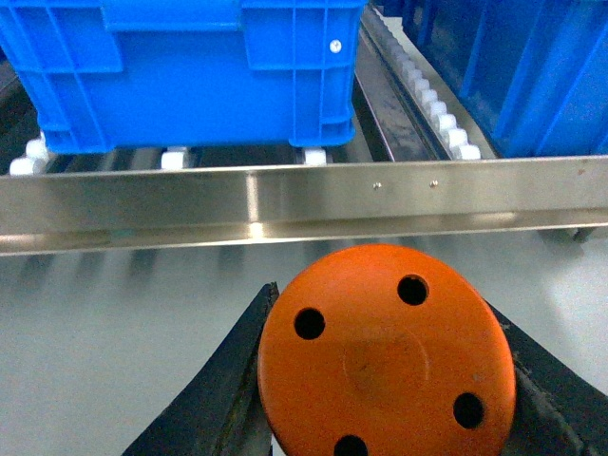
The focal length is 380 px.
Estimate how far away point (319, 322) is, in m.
0.073
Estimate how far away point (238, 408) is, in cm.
6.5
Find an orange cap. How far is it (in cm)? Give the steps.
Location: (385, 355)
Endpoints: (259, 350), (508, 350)
Span in the image = 508 - 259 = 249 px
Physical span ~ 4.5 cm
Distance = focal length * physical span / span in the image = 380 * 4.5 / 249 = 6.9 cm
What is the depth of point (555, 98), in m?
0.355
